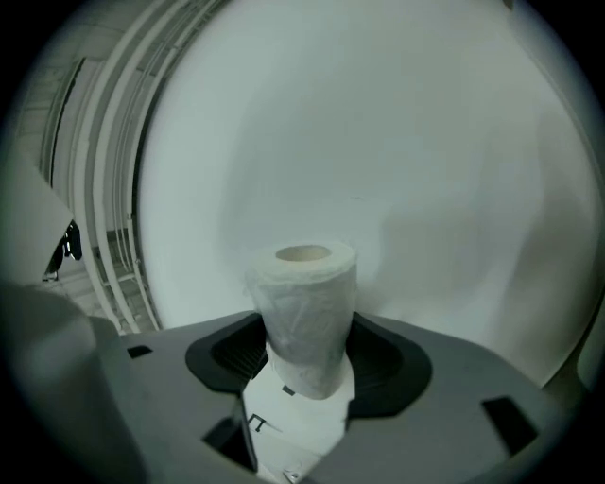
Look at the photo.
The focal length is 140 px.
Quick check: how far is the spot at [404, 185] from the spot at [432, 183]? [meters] 0.038m
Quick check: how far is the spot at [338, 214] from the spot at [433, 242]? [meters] 0.130m
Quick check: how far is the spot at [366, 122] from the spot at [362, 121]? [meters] 0.006m
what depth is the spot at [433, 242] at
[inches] 5.7in
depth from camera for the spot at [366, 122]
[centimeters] 15.3cm
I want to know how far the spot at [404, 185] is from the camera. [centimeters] 15.0cm
